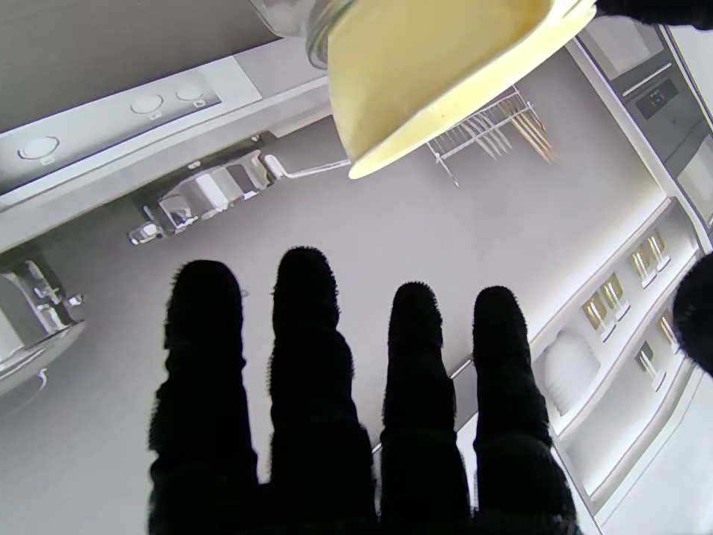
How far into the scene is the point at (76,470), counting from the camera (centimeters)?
36.1 centimeters

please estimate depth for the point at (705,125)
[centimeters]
82.6 centimeters

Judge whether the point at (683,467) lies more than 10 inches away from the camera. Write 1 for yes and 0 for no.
1

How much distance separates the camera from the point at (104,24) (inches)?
12.4 inches

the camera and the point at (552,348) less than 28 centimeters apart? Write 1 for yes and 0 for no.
0

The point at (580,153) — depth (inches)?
24.2 inches

